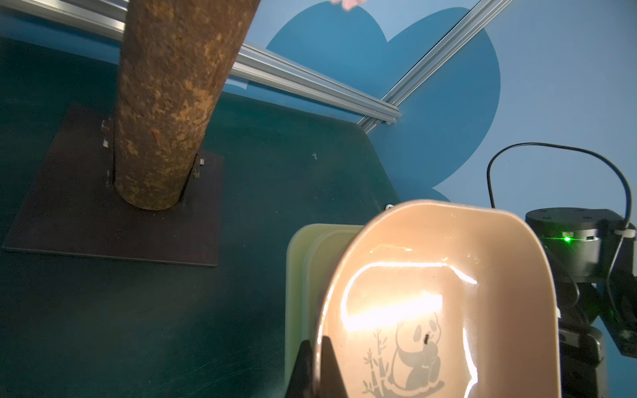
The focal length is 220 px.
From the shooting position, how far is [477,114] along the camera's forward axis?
510mm

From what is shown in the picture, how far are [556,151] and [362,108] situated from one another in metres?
0.390

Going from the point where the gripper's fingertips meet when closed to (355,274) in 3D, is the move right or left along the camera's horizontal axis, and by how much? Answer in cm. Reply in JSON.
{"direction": "right", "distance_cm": 2.4}

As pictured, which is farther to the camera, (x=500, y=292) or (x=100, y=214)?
(x=100, y=214)

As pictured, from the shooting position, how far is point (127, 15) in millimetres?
108

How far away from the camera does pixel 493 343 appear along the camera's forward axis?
0.152 meters

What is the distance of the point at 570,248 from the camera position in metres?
0.209

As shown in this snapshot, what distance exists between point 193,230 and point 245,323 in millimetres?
106

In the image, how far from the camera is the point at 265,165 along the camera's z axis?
1.105 ft

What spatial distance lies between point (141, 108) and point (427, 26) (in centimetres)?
53.5

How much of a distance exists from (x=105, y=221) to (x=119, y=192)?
0.026m

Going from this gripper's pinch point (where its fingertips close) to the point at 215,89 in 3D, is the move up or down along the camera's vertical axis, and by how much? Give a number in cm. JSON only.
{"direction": "up", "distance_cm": 12.1}

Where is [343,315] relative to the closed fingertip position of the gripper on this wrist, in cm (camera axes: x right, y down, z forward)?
(1.6, 0.3, 3.2)

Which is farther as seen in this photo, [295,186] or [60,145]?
[295,186]

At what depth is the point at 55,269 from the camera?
0.535ft

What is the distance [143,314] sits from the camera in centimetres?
18.4

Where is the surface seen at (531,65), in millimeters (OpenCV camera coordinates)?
(430, -280, 443)

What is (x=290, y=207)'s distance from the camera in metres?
0.335

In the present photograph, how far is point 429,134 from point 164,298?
2.079 ft

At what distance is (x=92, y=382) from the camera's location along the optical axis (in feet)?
0.502

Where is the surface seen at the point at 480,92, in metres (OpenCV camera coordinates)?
(0.373, -0.259, 0.501)

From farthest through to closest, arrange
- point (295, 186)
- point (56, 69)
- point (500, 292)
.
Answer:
1. point (295, 186)
2. point (56, 69)
3. point (500, 292)

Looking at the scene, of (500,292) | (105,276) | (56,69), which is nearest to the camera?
(500,292)

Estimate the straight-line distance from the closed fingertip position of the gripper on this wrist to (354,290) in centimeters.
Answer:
4.4

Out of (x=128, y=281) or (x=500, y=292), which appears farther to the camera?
(x=128, y=281)

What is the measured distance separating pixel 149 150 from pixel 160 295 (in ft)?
0.384

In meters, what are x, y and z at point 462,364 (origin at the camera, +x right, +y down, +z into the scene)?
(0.103, 0.097, 0.155)
